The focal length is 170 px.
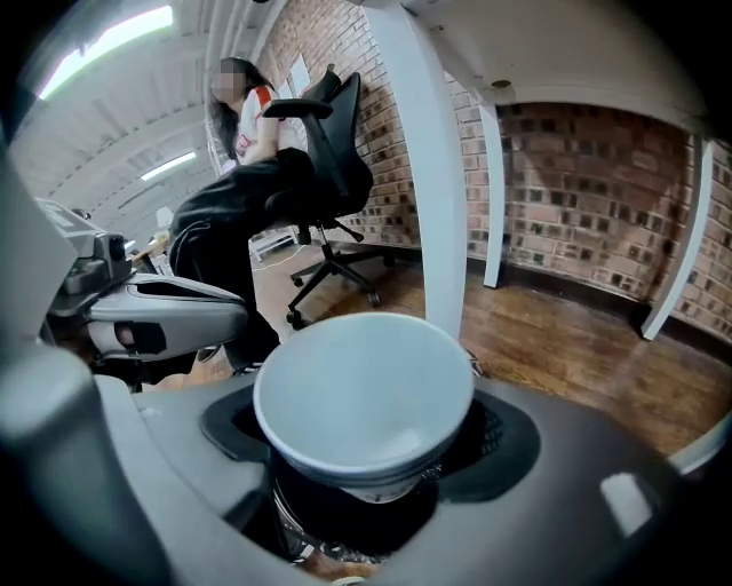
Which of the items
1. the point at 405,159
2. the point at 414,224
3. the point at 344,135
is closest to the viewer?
the point at 344,135

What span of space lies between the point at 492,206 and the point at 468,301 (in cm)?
33.2

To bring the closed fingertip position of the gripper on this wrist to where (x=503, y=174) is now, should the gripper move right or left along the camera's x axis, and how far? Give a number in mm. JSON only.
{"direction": "right", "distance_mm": 410}

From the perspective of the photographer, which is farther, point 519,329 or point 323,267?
point 323,267

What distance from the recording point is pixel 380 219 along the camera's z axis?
934mm

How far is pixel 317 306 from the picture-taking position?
0.785 m

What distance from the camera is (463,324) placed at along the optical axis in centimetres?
49.7

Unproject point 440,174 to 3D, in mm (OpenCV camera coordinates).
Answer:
(78, -118, 155)

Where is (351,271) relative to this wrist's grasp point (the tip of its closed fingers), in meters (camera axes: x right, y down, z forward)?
(-0.058, -0.117, 0.628)

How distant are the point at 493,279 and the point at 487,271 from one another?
38mm

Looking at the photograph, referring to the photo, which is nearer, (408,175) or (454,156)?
(454,156)

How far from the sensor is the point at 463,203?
17.4 cm

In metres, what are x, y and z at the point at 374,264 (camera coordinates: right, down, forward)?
(0.045, -0.126, 0.993)

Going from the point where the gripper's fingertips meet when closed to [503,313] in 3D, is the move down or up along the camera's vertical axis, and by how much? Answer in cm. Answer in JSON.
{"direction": "down", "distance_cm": 3.4}

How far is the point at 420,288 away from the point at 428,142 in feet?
1.990

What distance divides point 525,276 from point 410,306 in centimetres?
46.2

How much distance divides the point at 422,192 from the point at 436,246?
0.225 ft

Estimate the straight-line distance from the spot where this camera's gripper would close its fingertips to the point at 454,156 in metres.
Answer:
0.217

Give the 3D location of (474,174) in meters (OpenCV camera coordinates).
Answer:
(0.379, -0.396, 0.487)

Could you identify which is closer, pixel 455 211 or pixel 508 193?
pixel 455 211

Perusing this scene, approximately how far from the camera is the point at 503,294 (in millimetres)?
535

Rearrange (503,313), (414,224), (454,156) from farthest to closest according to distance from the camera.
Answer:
1. (414,224)
2. (503,313)
3. (454,156)

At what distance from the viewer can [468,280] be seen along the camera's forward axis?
0.651m

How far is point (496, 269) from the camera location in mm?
531

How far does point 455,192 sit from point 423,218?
5.0cm

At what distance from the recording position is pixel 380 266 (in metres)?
0.967

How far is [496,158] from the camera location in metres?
0.358
